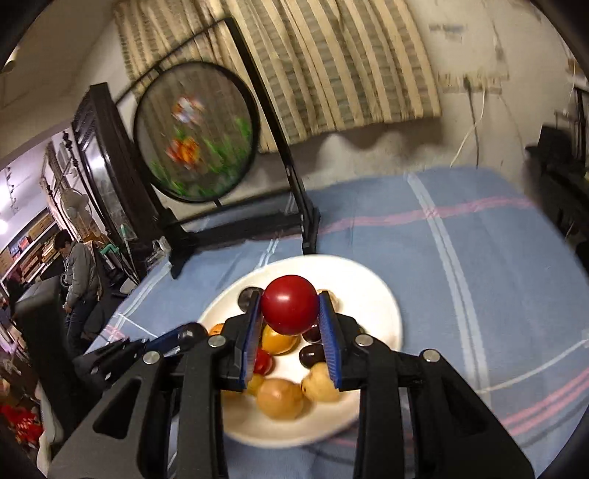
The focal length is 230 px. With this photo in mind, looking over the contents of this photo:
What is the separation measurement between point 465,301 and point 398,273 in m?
0.100

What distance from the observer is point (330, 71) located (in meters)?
0.672

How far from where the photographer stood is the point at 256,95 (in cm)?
32.0

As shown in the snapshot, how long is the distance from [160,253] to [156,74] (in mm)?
1192

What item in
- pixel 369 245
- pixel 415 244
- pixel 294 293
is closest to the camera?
pixel 294 293

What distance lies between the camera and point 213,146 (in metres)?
0.376

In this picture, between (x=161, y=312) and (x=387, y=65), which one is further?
(x=387, y=65)

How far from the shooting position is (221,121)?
0.345 m

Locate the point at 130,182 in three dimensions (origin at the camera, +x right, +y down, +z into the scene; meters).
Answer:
(-1.127, -0.402, 1.247)

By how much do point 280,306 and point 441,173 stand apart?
19.61 inches

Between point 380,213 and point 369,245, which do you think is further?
point 380,213

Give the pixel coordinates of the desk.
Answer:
[497, 258]

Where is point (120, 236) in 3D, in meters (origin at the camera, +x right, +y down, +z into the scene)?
(-1.388, -0.032, 1.456)

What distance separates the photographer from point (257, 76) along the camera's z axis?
285 mm

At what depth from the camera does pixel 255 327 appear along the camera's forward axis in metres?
0.096

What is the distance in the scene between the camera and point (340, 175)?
1.009 metres

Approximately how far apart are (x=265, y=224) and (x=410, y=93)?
2.405 feet

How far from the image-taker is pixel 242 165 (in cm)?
39.0
